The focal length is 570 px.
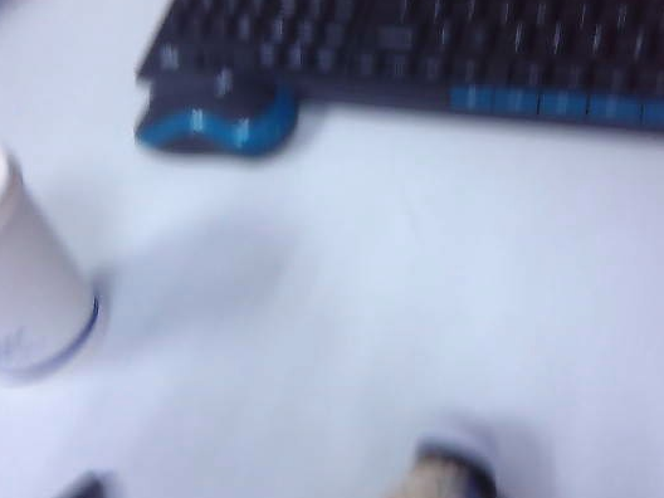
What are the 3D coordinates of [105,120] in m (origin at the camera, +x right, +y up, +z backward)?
(-0.150, 0.085, -0.384)

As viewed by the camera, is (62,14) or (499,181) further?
(62,14)

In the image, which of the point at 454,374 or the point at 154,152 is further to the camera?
the point at 154,152

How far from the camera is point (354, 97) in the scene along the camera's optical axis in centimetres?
30.9

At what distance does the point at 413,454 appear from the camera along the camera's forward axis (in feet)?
0.663

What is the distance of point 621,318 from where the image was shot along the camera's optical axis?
0.711 ft

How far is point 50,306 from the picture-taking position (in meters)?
0.222

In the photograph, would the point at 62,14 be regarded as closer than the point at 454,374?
No

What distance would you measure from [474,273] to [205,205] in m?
0.146

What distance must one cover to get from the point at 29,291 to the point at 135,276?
0.075 m

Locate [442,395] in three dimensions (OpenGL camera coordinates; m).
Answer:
(0.041, -0.055, -0.214)

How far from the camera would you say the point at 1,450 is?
9.31 inches

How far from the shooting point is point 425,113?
310mm

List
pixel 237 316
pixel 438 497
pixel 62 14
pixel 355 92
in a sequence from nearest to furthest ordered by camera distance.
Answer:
pixel 438 497, pixel 237 316, pixel 355 92, pixel 62 14

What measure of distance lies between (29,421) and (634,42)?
32.6 centimetres

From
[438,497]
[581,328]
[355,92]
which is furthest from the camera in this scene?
[355,92]

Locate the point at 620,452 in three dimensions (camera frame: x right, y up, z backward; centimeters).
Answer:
(9.5, -6.7, -18.7)

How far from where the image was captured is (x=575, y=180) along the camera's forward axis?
10.34 inches

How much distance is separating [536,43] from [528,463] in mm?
205

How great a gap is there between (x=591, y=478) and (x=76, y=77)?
0.419 meters

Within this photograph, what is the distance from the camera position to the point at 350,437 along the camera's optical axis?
0.211 metres

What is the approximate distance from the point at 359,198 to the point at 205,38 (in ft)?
0.521

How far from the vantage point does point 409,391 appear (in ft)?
0.714
